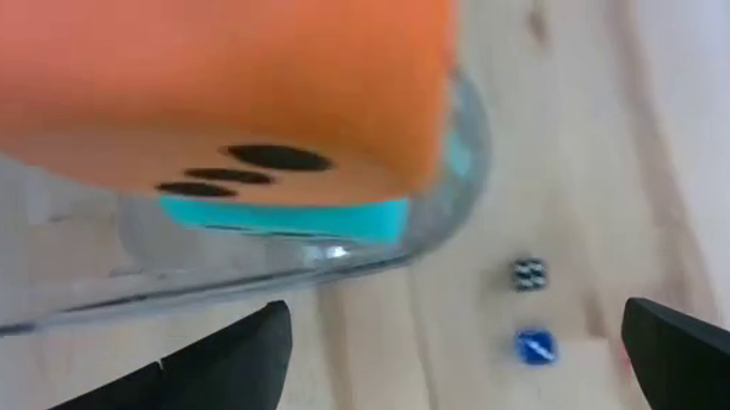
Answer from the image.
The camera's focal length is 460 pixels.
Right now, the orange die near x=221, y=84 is 7.6 centimetres from the gripper tips.
